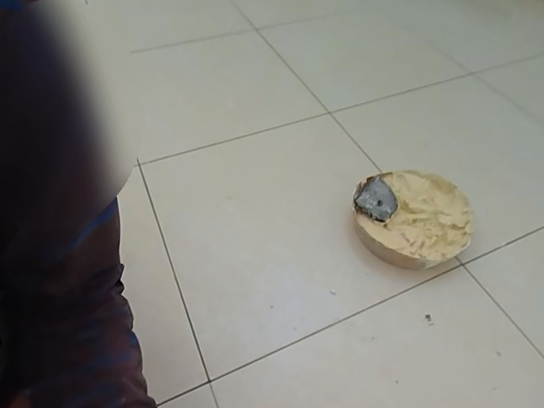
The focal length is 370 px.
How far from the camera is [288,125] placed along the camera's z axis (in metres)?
0.78

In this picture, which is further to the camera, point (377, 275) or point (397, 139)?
point (397, 139)

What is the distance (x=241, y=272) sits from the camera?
21.75 inches

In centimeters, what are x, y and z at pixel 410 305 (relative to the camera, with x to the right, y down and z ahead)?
(19.6, 14.3, 52.2)

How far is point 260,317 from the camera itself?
19.82 inches

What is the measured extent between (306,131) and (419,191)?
263 mm

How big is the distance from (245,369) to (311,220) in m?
0.27

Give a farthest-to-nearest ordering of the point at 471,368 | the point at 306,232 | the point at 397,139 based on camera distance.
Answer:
the point at 397,139 > the point at 306,232 > the point at 471,368

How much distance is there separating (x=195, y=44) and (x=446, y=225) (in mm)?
836

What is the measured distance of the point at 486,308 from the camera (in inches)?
20.58

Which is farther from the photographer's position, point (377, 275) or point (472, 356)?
point (377, 275)

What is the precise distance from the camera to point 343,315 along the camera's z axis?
51.0 centimetres

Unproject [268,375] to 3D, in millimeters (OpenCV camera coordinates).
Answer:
(-4, 212, 457)

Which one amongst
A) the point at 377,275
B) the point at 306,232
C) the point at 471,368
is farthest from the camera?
the point at 306,232

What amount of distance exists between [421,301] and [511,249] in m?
0.20

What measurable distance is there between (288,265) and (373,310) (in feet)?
0.45

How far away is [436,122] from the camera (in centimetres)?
102.1

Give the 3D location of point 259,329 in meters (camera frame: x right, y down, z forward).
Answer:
(-0.017, 0.167, 0.491)

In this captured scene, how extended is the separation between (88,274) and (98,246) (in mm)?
25

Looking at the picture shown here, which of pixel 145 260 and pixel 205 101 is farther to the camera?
pixel 205 101

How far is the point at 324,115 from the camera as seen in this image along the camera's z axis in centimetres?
79.4

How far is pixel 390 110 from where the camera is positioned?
0.96 metres

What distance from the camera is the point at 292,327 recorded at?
0.50m
